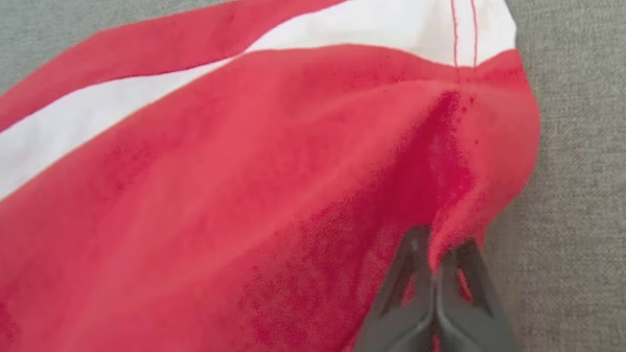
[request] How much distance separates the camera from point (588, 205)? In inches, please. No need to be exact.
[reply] roughly 5 inches
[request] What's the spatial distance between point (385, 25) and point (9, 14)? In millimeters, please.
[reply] roughly 212 millimeters
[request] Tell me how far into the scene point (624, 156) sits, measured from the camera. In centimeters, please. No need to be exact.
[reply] roughly 12 centimeters
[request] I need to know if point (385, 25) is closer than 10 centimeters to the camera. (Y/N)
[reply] N
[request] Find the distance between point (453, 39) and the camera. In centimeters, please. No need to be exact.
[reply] roughly 14 centimeters
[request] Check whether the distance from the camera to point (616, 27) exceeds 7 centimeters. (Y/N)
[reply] Y
